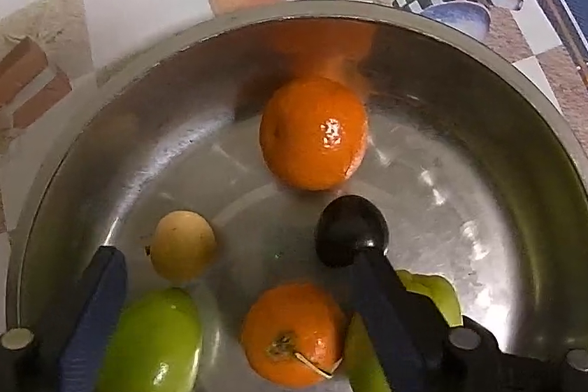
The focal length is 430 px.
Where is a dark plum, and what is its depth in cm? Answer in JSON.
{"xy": [351, 229], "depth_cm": 14.2}
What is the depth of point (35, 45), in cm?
21.0
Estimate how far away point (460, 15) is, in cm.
17.4
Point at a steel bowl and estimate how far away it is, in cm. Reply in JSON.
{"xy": [483, 138], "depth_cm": 15.1}
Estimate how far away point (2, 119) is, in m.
0.203
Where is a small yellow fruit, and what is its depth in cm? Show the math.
Location: (184, 245)
Edge pixels: (163, 277), (201, 215)
Size in pixels = √((201 - 163)² + (277 - 215)²) = 73 px
Physical size ≈ 2.8 cm
Depth = focal length · physical size / size in pixels = 430 · 2.8 / 73 = 16.5 cm
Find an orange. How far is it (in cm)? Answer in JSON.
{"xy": [294, 334], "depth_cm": 12.7}
